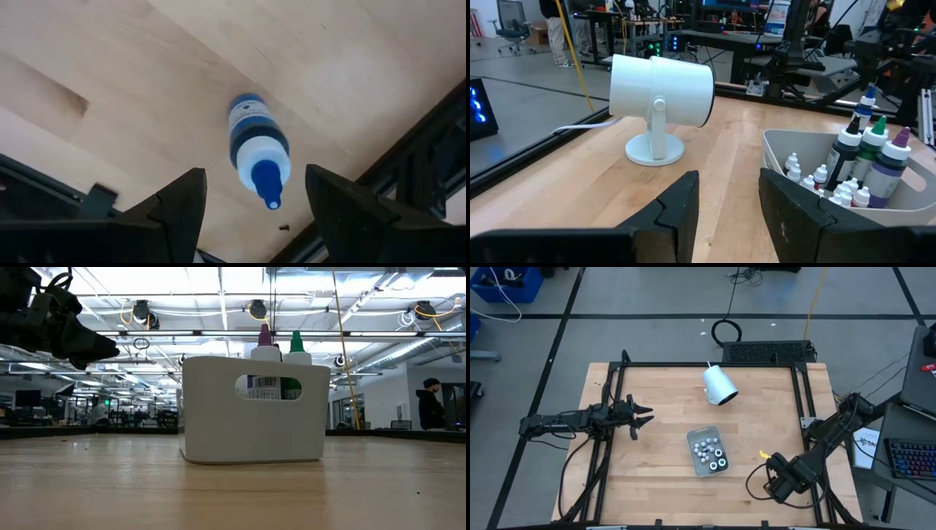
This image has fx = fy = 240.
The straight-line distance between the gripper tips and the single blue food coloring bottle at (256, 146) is 0.020 m.
